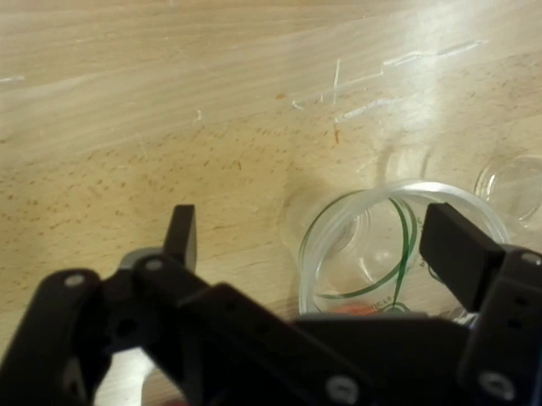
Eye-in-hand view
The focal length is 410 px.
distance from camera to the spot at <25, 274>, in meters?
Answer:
Approximately 0.242 m.
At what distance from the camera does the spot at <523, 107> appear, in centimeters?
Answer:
I'd estimate 28.6 cm.
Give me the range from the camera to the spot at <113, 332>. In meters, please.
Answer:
It's 0.109 m away.
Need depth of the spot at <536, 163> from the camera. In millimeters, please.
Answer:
The depth is 293 mm.
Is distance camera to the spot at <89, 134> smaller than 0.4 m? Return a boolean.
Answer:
True
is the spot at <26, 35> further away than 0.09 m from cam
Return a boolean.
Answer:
True
